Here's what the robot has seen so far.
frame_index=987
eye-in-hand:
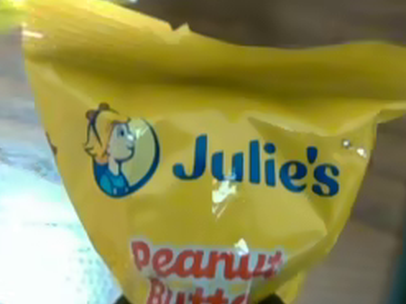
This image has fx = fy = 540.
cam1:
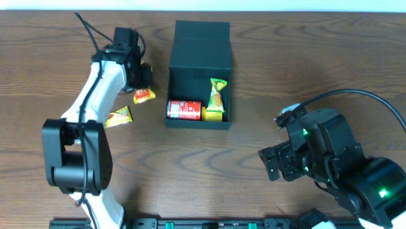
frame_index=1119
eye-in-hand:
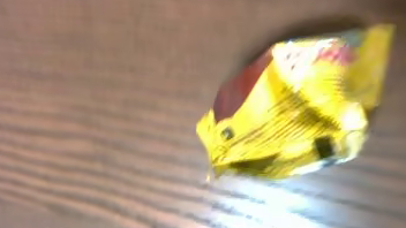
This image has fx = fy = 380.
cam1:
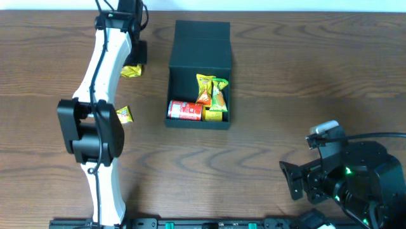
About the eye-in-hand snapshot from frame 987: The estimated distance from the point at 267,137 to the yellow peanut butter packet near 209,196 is 1.3 centimeters.
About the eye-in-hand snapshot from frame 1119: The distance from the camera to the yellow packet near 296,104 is 17.1 centimeters.
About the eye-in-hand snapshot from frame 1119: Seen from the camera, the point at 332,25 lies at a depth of 18.3 centimeters.
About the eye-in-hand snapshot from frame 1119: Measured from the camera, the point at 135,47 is 22.9 centimeters away.
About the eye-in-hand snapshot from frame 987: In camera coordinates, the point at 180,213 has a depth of 7.8 centimeters.
